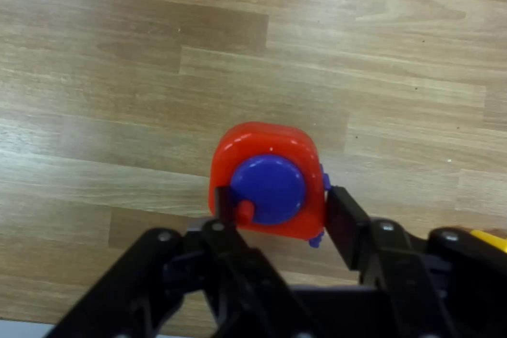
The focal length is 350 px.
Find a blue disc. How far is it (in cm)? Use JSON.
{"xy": [267, 183], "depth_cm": 16.1}
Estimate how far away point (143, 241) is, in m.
0.115
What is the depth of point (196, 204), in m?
0.227
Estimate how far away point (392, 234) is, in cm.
12.0
